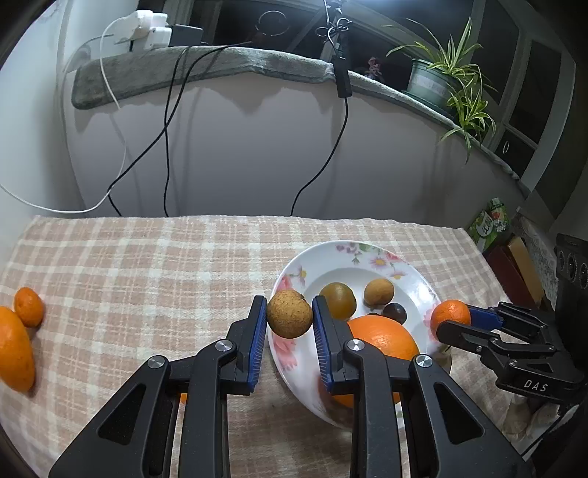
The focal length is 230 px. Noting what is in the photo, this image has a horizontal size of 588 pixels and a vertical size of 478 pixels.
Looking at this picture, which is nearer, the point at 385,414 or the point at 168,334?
the point at 385,414

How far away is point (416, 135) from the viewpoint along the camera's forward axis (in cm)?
37.9

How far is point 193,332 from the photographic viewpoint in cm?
16.0

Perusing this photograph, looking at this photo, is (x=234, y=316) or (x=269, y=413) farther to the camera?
(x=234, y=316)

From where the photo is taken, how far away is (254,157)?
372 mm

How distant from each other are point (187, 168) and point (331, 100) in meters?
0.27

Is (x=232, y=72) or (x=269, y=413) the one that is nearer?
(x=269, y=413)

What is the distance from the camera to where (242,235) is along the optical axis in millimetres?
246

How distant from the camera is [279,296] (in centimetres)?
11.5

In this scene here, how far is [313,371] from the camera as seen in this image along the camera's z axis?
143mm

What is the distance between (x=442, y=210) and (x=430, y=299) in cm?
52.3

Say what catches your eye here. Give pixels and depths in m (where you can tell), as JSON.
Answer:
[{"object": "white plug adapter", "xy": [146, 27]}, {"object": "pink-and-cream checked cloth", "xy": [146, 272], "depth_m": 0.182}, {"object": "potted spider plant", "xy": [441, 74]}, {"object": "grey padded ledge", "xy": [220, 66], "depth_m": 0.237}, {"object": "white cable", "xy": [108, 88]}]

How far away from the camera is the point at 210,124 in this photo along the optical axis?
31.1 centimetres

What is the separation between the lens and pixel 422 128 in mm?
368

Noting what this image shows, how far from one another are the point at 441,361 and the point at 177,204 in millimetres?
482

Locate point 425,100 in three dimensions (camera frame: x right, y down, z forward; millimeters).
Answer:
(314, -332, 371)

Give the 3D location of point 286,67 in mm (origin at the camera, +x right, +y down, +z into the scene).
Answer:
(-4, -260, 258)

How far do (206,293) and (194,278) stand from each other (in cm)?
2.0
